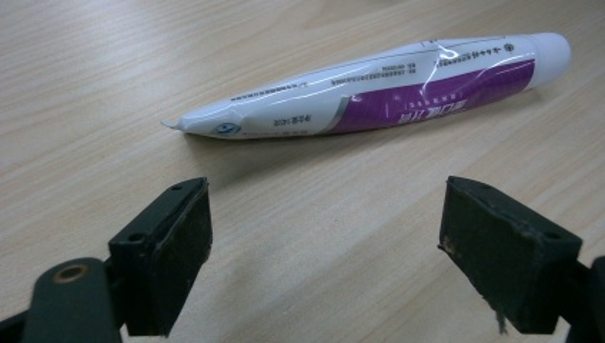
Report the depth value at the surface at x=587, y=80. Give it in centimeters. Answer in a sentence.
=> The photo places the surface at x=587, y=80 at a depth of 18.1 centimeters.
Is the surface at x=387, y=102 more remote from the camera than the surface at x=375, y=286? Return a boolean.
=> true
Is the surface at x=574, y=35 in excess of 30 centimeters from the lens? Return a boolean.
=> false
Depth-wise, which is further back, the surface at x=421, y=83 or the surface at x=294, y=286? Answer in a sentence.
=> Seen from the camera, of the surface at x=421, y=83 and the surface at x=294, y=286 the further one is the surface at x=421, y=83.
